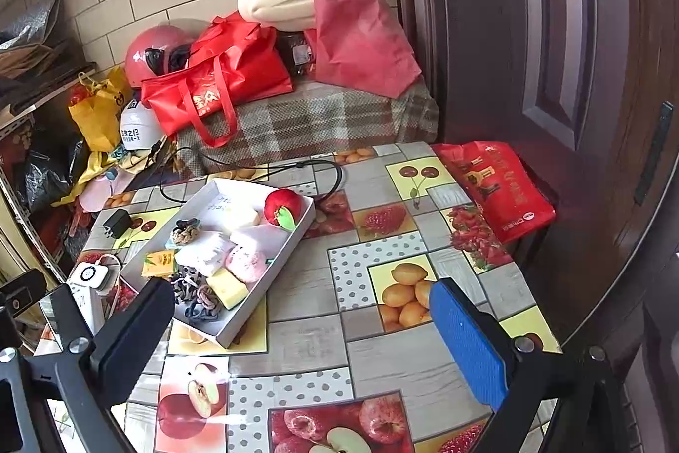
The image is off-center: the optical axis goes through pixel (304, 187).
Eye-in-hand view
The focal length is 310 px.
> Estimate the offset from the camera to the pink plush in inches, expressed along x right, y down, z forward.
(-3.1, 4.4, 17.5)
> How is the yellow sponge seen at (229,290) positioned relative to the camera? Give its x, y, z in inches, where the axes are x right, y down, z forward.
(-4.2, 5.8, 16.8)
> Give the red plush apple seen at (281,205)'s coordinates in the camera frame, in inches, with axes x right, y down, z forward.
(-1.4, 1.0, 20.7)
